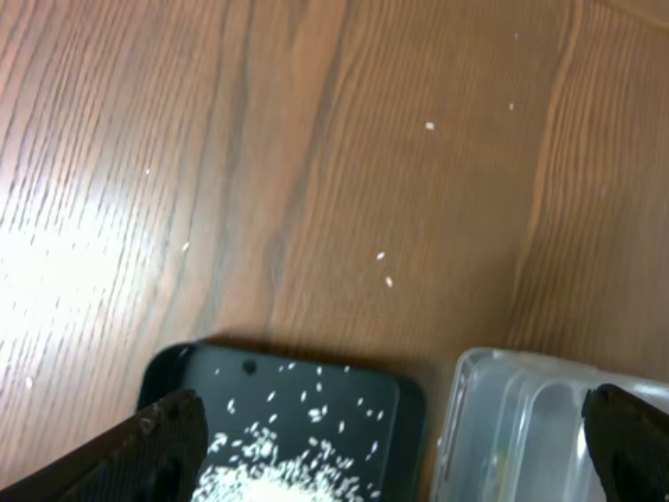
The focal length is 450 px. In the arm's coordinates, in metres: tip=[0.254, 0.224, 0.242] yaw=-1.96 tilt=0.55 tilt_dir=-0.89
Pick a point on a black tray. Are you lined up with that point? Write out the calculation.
Black tray: at (229, 374)
Where the gripper would land: (294, 302)
Gap right in the image ≈ -0.045 m
Gap up in the image ≈ -0.050 m
Image right, in the arm's axes = (cos(yaw), sin(yaw)) = (cos(-1.96), sin(-1.96)) = (-0.379, -0.925)
Image up, in the arm's axes = (-sin(yaw), cos(yaw)) = (0.925, -0.379)
Move = gap right × image right + gap up × image up = -0.045 × (-0.379, -0.925) + (-0.050) × (0.925, -0.379) = (-0.029, 0.061) m
Goal = tip + move = (0.254, 0.224) + (-0.029, 0.061) = (0.225, 0.285) m
Length of the move = √((-0.029)² + 0.061²) = 0.068 m
Lined up (within 0.02 m)? 0.068 ≥ 0.02, so no
